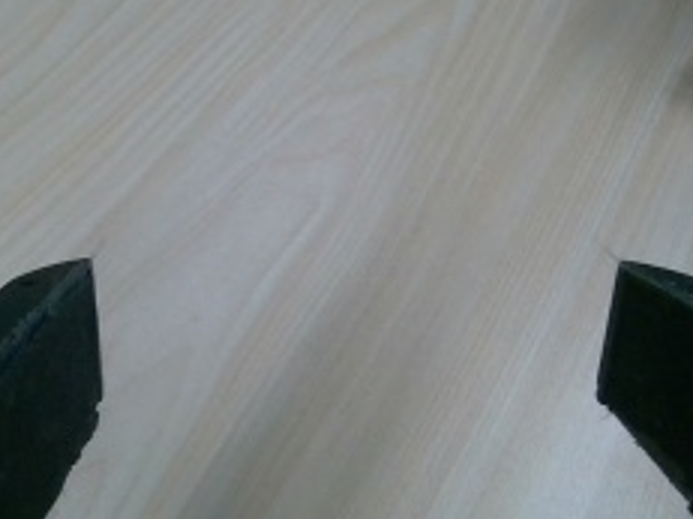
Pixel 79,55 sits 254 mm from the camera.
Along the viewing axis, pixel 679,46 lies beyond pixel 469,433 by 93 mm.
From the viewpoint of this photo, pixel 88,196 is 226 mm away.
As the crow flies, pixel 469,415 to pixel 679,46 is 202 mm.
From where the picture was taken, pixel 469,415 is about 209 mm away.
